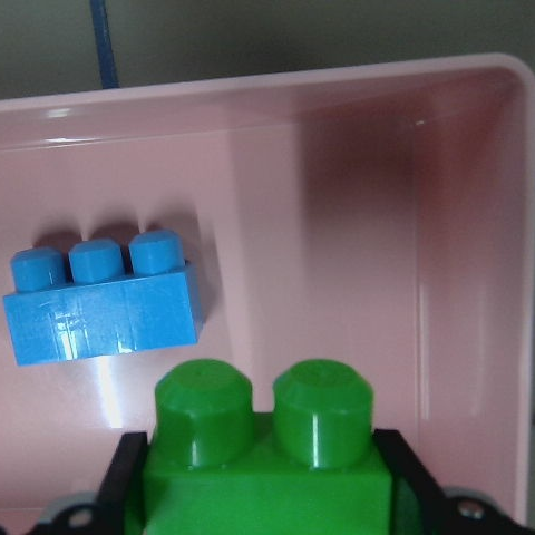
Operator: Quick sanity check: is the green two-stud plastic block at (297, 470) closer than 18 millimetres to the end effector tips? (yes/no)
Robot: no
